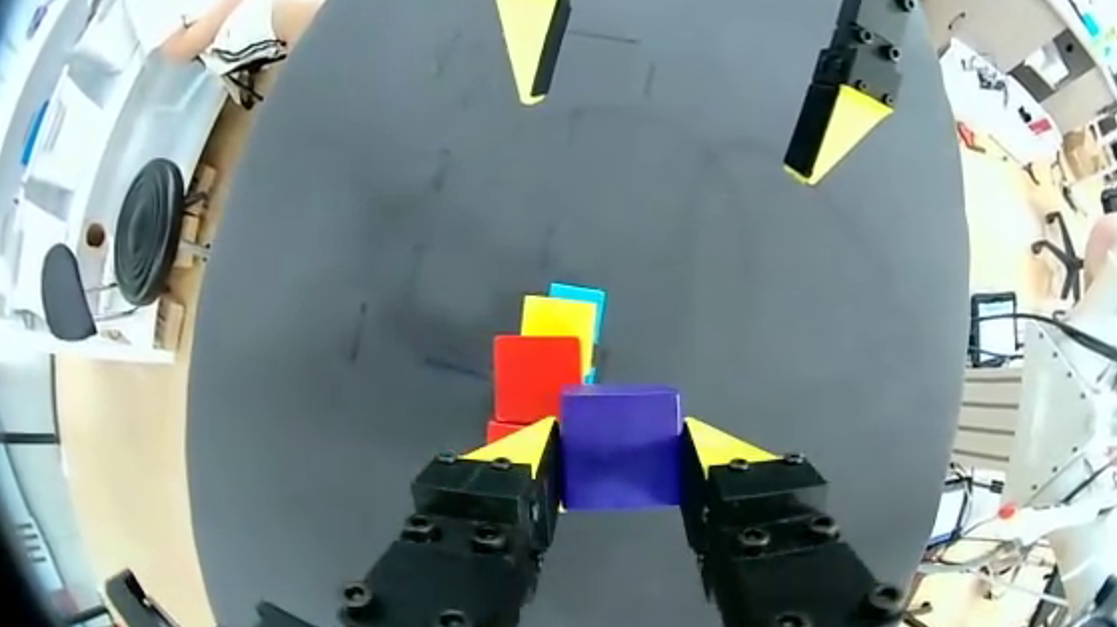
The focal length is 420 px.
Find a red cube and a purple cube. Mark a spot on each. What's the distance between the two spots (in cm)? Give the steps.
Red cube: at (534, 366), depth ≈ 14.3 cm
Purple cube: at (620, 430), depth ≈ 9.9 cm
Difference in the image plane ≈ 3.1 cm
Depth difference = 14.3 - 9.9 = 4.4 cm
Straight-line distance = √(difference in the image plane² + depth difference²) = √(3.1² + 4.4²) = 5.4 cm
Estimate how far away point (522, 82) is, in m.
0.12
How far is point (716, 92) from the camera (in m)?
0.30
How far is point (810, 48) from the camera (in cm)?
32.9
